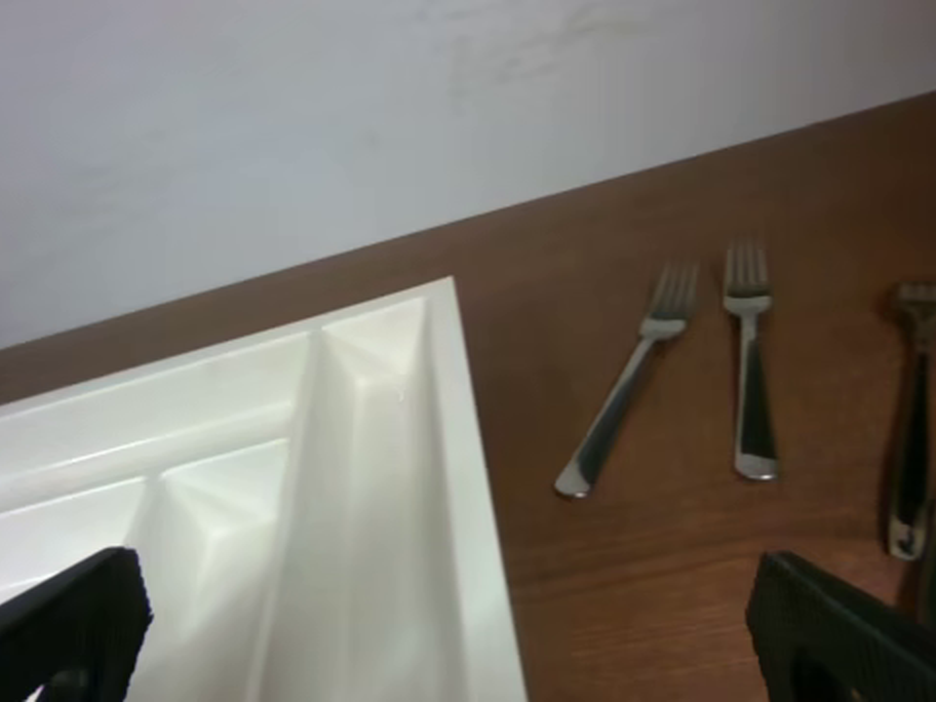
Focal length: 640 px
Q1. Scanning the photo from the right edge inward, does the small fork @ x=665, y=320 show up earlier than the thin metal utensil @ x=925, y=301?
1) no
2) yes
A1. 1

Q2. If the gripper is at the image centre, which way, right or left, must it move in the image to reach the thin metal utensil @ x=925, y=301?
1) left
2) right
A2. 2

